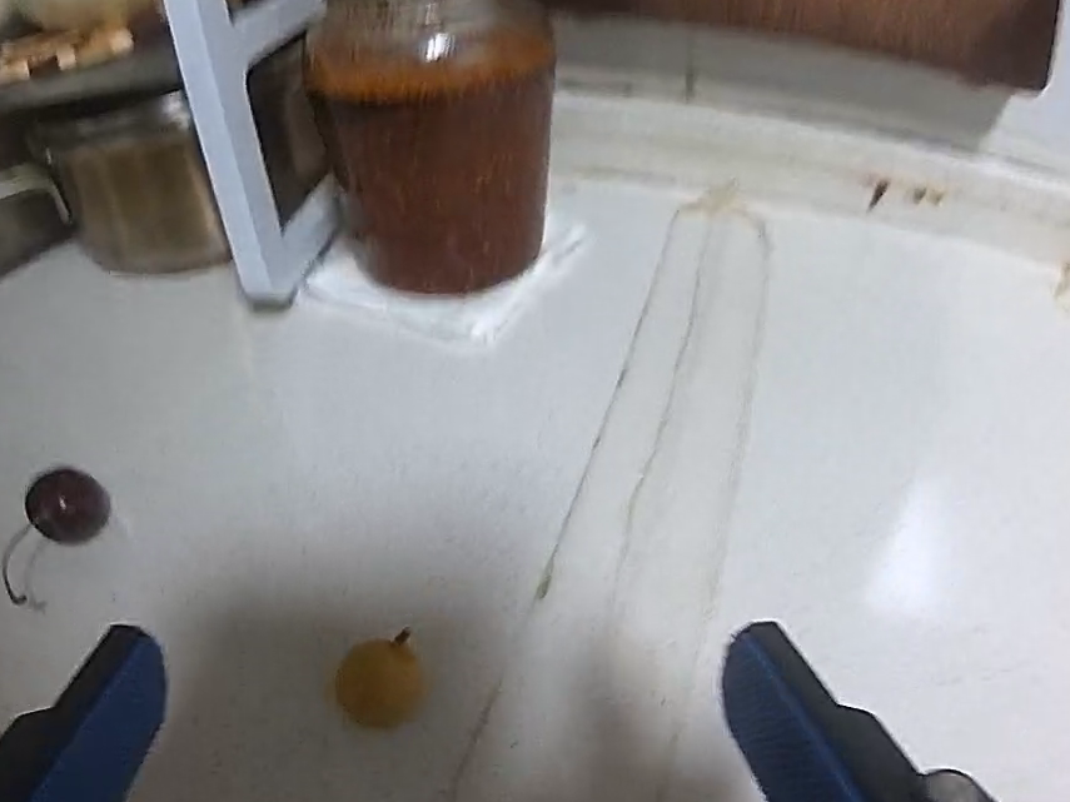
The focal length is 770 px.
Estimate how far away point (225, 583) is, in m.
0.233
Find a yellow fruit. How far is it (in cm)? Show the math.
Position in the image: (382, 685)
Opposite edges: (334, 697), (423, 671)
Apparent size = sqrt((423 - 334)**2 + (697 - 671)**2) = 93 px
Real size ~ 2.4 cm
Depth = focal length * real size / apparent size = 770 * 2.4 / 93 = 19.9 cm
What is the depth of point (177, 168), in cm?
33.3
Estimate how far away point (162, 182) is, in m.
0.336
